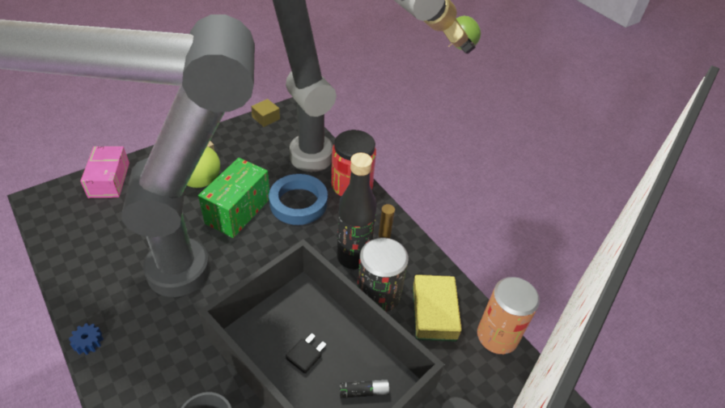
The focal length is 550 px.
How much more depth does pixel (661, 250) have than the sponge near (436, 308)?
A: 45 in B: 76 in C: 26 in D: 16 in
A
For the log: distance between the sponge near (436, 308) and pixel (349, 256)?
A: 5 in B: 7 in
B
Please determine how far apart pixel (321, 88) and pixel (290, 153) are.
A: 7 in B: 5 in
A
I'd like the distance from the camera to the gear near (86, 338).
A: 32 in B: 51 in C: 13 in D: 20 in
A
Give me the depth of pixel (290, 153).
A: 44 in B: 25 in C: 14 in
A
